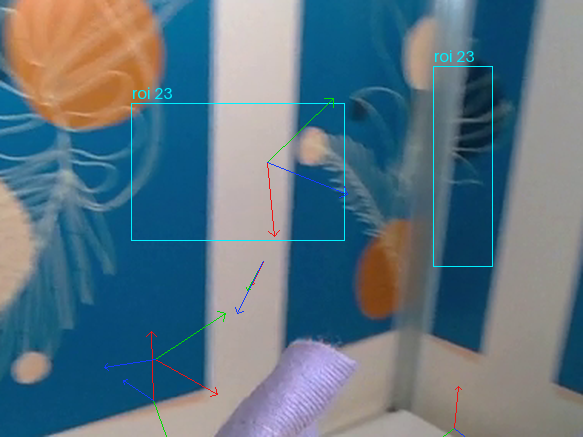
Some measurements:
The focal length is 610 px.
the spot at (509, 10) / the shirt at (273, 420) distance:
900 mm
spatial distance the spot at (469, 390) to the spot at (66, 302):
645 mm
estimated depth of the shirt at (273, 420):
84 mm
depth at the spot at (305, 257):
842 mm
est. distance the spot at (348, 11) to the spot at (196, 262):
379 mm
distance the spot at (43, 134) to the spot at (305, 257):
397 mm
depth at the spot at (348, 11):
814 mm
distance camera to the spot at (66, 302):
616 mm
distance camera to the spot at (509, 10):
876 mm
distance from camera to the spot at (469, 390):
959 mm
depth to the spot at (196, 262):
720 mm
